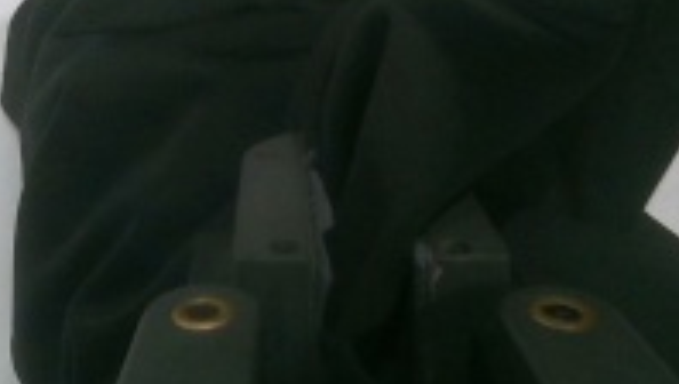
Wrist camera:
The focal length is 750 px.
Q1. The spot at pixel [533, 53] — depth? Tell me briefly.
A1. The camera is 127 millimetres from the spot at pixel [533, 53].

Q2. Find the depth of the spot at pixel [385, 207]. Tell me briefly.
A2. I'd say 95 millimetres.

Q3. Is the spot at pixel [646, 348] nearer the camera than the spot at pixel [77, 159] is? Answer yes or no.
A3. Yes.

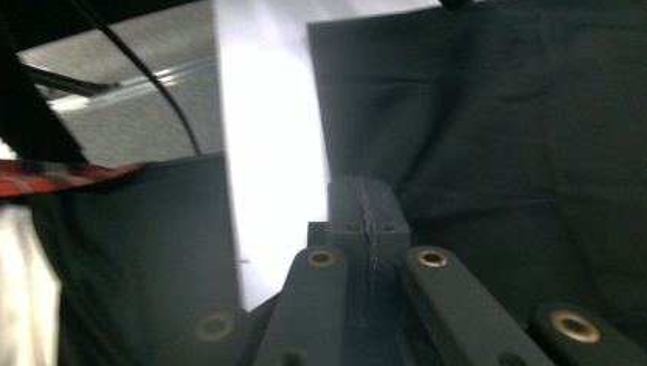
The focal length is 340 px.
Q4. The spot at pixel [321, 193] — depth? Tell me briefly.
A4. The camera is 142 millimetres from the spot at pixel [321, 193].

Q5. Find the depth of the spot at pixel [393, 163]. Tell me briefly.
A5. I'd say 137 millimetres.

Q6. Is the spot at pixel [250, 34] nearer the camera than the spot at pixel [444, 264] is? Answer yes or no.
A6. No.

